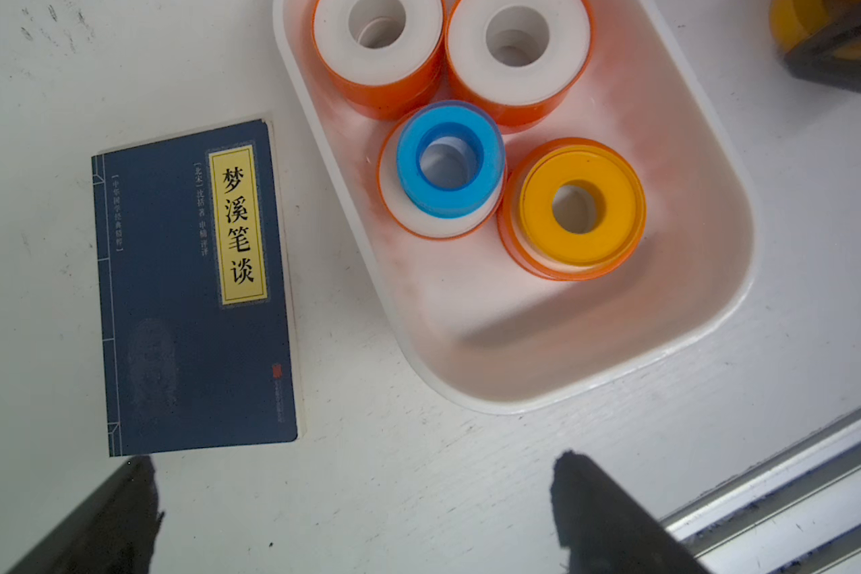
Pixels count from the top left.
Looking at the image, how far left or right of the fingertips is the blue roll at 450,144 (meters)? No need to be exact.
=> 0.04m right to line up with the blue roll at 450,144.
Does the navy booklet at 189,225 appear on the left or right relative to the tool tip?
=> Left, as far as I can tell.
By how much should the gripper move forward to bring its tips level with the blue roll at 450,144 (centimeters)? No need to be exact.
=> I'd say 17cm.
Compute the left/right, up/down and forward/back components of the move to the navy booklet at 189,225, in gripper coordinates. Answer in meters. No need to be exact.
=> In the gripper's frame, the offset from the fingertips to the navy booklet at 189,225 is 0.11m left, 0.04m down and 0.20m forward.
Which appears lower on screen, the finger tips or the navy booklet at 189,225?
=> In the picture, the finger tips appear lower than the navy booklet at 189,225.
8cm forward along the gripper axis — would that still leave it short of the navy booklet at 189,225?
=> yes
